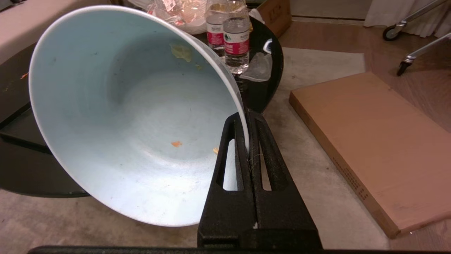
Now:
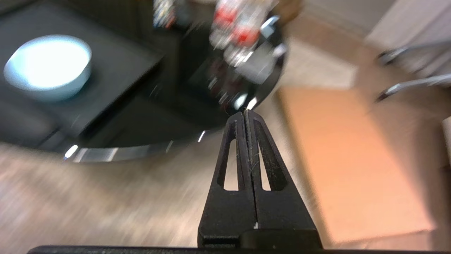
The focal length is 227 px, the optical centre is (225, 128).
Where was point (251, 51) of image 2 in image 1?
[247, 62]
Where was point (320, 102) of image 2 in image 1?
[337, 93]
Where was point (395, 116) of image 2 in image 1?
[425, 84]
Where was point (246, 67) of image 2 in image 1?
[245, 77]
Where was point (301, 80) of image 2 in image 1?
[312, 80]
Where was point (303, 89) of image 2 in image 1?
[315, 86]
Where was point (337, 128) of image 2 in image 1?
[363, 113]
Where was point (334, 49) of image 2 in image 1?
[336, 42]
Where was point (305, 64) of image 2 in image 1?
[311, 64]
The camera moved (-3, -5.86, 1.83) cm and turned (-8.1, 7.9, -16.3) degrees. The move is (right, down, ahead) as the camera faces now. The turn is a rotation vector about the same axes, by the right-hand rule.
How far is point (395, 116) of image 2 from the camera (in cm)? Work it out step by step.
Match in image 1: (425, 84)
Lens distortion: small
With the camera's turn undone = (425, 84) rotated by (8.1, -7.9, 16.3) degrees = (386, 106)
Shift in y = 106 − 116 = -10 px
Pixels from centre = 106 − 128 = -22 px
Depth = (focal length × move down − pixels from centre × move ahead) ÷ shift = (227 × (-5.86) − (-22) × 1.83) ÷ (-10) = (-1330.22 − (-40.26)) ÷ (-10) = -1289.96 ÷ (-10) = 129.0 cm
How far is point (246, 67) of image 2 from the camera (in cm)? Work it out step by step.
Match in image 1: (245, 77)
Lens distortion: small
With the camera's turn undone = (245, 77) rotated by (8.1, -7.9, 16.3) degrees = (233, 46)
Shift in y = 46 − 67 = -21 px
Pixels from centre = 46 − 128 = -82 px
Depth = (focal length × move down − pixels from centre × move ahead) ÷ shift = (227 × (-5.86) − (-82) × 1.83) ÷ (-21) = (-1330.22 − (-150.06)) ÷ (-21) = -1180.16 ÷ (-21) = 56.2 cm
